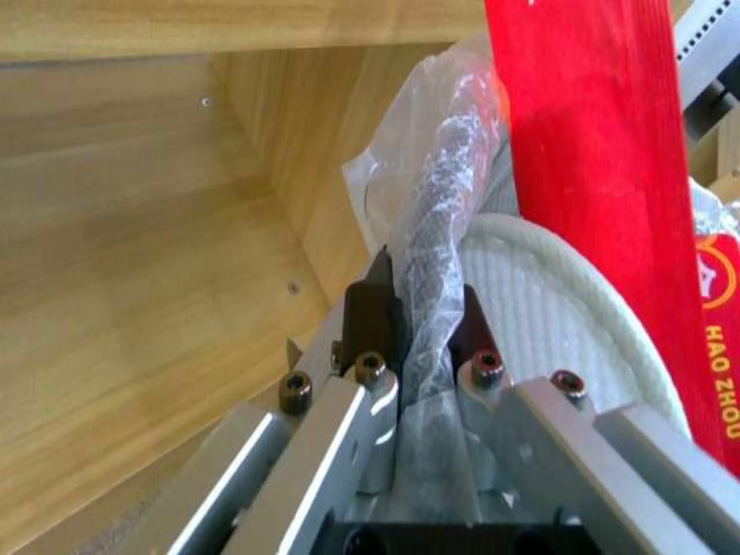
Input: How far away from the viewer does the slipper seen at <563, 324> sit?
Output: About 16 cm.
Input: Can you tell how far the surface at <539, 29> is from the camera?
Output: About 17 cm.
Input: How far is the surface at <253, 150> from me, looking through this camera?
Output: About 48 cm.
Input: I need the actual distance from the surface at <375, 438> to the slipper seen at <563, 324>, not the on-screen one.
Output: About 11 cm.
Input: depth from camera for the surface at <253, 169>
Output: About 47 cm.
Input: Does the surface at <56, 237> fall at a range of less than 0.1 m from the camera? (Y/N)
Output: N.
